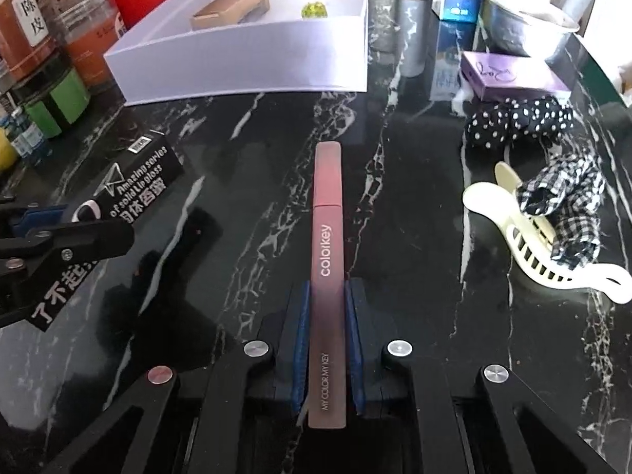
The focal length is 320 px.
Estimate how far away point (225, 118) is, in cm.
21.8
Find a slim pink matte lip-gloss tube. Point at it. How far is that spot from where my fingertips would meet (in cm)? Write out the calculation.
Where the fingertips would meet: at (329, 290), depth ≈ 12.9 cm
Slim pink matte lip-gloss tube: at (326, 352), depth ≈ 10.8 cm
Ahead = object depth - fingertip depth = 10.8 - 12.9 = -2.1 cm
Right of the fingertips ≈ -0.1 cm
Down from the fingertips ≈ 1.9 cm
Total distance = sqrt(ahead^2 + right^2 + down^2) = sqrt((-2.1)^2 + (-0.1)^2 + 1.9^2) = 2.8 cm
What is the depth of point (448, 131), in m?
0.194
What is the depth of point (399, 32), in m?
0.280
